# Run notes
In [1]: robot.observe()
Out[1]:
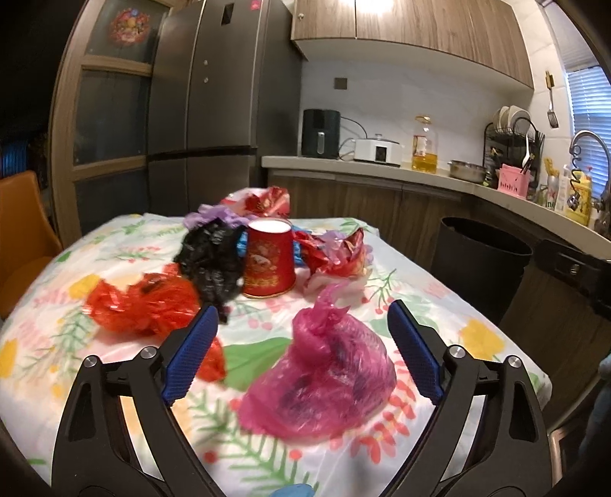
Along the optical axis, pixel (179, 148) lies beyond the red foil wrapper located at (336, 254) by 722 millimetres.
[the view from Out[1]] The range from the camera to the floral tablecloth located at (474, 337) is 211 millimetres.
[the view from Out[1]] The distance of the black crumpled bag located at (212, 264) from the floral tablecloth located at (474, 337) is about 323 millimetres.
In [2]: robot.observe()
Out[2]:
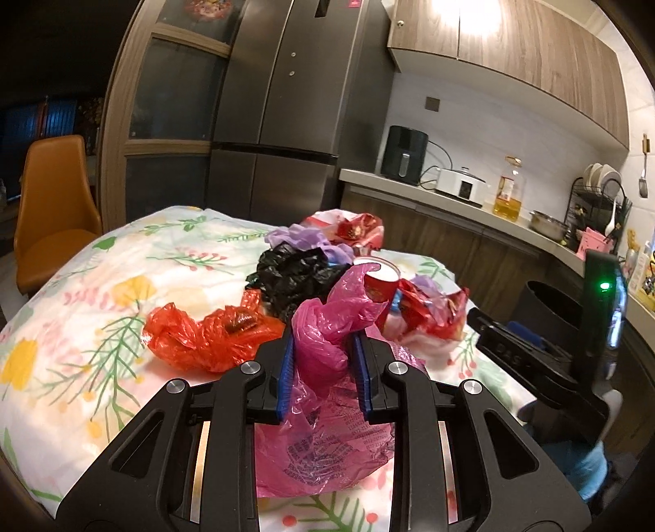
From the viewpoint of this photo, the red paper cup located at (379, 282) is 236 millimetres away.
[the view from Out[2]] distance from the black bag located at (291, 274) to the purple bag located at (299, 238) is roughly 87 millimetres
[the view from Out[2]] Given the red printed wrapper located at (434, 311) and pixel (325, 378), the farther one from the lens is the red printed wrapper located at (434, 311).
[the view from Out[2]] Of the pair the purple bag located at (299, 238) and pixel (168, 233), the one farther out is pixel (168, 233).
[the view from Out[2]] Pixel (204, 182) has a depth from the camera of 1254 millimetres.
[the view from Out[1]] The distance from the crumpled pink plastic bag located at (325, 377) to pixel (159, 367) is 116 millimetres.
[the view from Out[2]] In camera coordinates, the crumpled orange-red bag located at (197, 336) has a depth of 161 millimetres.
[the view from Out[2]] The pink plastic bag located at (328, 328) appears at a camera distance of 94 millimetres.
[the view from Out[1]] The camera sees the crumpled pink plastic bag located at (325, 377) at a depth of 143 millimetres.
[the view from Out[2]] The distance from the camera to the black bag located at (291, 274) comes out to 250 millimetres.
